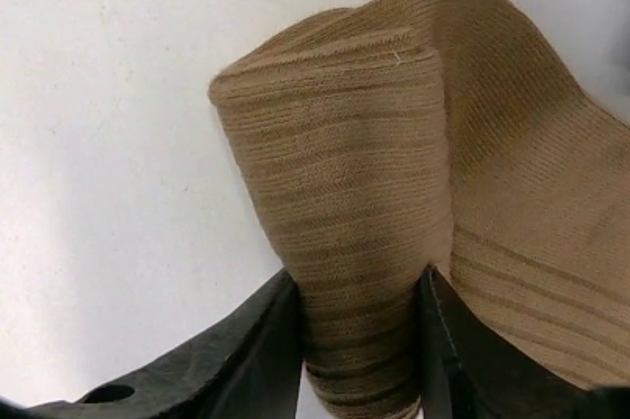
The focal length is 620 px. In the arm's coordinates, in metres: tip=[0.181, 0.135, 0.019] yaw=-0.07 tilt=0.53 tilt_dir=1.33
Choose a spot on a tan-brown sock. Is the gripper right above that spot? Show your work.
Tan-brown sock: pixel (572, 207)
Spot straight below the gripper: (359, 279)
Error right in the image ≈ 0.053 m
Error up in the image ≈ 0.016 m
Image right, in the arm's axes = (cos(yaw), sin(yaw)) = (cos(-0.07), sin(-0.07)) = (0.998, -0.070)
Image up, in the arm's axes = (-sin(yaw), cos(yaw)) = (0.070, 0.998)
Move = error right × image right + error up × image up = 0.053 × (0.998, -0.070) + 0.016 × (0.070, 0.998) = (0.054, 0.012) m
Target = tip + move = (0.181, 0.135) + (0.054, 0.012) = (0.235, 0.147) m
Length of the move = √(0.054² + 0.012²) = 0.055 m
Lined up (within 0.02 m)? 0.055 ≥ 0.02, so no
